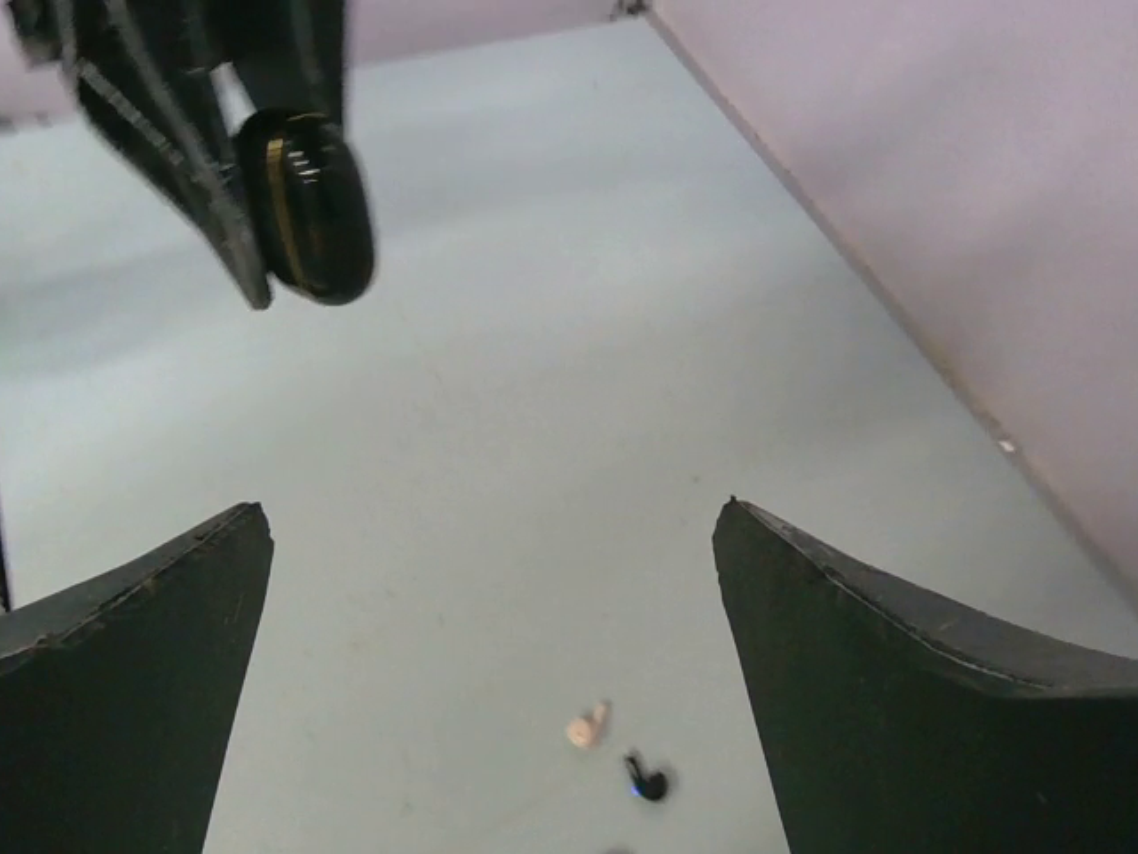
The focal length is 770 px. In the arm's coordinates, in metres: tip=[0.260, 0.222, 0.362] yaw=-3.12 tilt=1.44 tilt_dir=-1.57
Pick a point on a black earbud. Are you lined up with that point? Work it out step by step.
Black earbud: at (648, 781)
Going straight down, the gripper lands at: (421, 774)
Gap right in the image ≈ 0.133 m
Gap up in the image ≈ -0.004 m
Image right, in the arm's axes = (cos(yaw), sin(yaw)) = (cos(-3.12), sin(-3.12)) = (-1.000, -0.022)
Image up, in the arm's axes = (-sin(yaw), cos(yaw)) = (0.022, -1.000)
Move = gap right × image right + gap up × image up = 0.133 × (-1.000, -0.022) + (-0.004) × (0.022, -1.000) = (-0.133, 0.001) m
New position = tip + move = (0.260, 0.222) + (-0.133, 0.001) = (0.127, 0.223) m
Length of the move = √((-0.133)² + 0.001²) = 0.133 m
Lined up (within 0.02 m)? 0.133 ≥ 0.02, so no
